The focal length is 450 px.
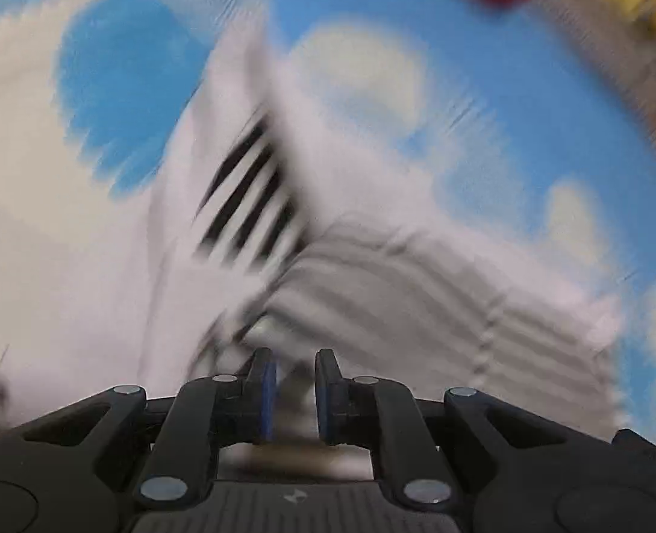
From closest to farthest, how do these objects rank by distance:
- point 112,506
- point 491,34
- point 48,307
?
point 112,506 < point 48,307 < point 491,34

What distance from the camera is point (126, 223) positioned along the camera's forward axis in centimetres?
20.9

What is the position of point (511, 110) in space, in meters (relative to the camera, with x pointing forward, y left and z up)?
(0.488, -0.224, 0.186)

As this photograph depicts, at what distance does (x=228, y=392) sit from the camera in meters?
0.10

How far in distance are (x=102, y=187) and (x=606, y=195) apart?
647 mm

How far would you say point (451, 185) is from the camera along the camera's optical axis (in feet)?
1.20

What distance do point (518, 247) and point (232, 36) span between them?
0.30 metres

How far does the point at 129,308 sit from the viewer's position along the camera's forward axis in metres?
0.20

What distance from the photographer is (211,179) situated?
224 mm

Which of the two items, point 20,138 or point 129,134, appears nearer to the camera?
point 20,138

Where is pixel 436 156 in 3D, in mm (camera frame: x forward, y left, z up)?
(368, -93, 93)

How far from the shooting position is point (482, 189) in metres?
0.39

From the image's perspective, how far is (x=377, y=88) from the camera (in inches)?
14.24

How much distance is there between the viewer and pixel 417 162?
352 mm

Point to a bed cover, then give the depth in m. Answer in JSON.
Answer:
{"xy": [431, 47], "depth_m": 0.442}

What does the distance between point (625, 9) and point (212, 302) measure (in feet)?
4.52

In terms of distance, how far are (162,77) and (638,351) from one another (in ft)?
1.98

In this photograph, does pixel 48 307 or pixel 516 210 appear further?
pixel 516 210
